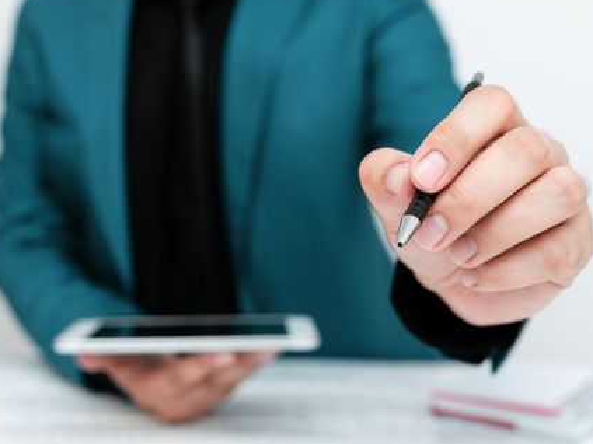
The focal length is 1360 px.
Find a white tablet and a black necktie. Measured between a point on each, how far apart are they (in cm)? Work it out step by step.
White tablet: pixel (188, 334), depth ~ 119.2 cm
Black necktie: pixel (194, 178), depth ~ 149.9 cm
Offset across the image ~ 14.2 cm
Depth offset = 149.9 - 119.2 = 30.7 cm
Distance = sqrt(offset across the image**2 + depth offset**2) = sqrt(14.2**2 + 30.7**2) = 33.8 cm
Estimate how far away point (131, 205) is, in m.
1.52
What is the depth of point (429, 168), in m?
0.90
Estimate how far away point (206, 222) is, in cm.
149.3
